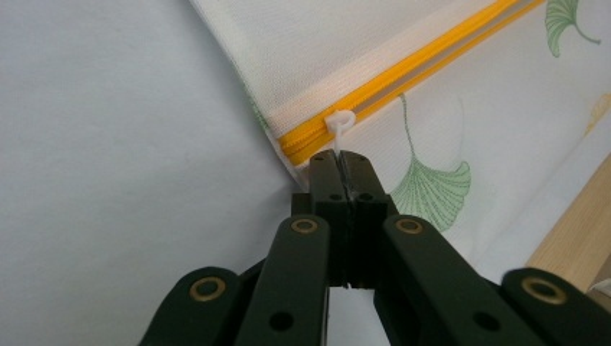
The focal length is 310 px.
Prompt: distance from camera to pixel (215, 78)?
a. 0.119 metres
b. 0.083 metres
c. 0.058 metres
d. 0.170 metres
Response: a

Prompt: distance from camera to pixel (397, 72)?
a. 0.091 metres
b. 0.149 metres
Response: b

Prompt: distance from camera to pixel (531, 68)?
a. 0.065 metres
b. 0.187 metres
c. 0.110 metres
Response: b

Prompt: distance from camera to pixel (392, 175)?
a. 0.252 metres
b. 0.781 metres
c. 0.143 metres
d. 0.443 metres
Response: c

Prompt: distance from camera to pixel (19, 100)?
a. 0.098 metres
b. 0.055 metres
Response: a

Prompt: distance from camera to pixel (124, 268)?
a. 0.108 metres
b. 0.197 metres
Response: a

